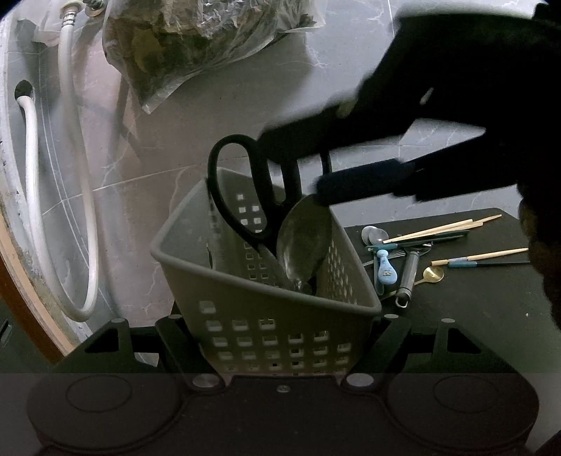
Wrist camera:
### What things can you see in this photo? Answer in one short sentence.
I can see a perforated basket holding scissors and a spoon, more utensils and thin sticks on a dark table, a white hose, a plastic bag and parts of a black gripper.

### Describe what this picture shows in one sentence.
A black gripper is close to a perforated basket with scissors and a spoon in it, with other utensils lying on a dark surface behind and a grey wall in the background.

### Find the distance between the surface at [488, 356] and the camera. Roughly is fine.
Around 6cm.

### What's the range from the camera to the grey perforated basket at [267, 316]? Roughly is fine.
Around 9cm.

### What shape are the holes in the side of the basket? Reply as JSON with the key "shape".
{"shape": "square"}

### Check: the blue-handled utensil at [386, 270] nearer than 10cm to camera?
No.

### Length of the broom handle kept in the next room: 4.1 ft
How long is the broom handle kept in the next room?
4.1 ft

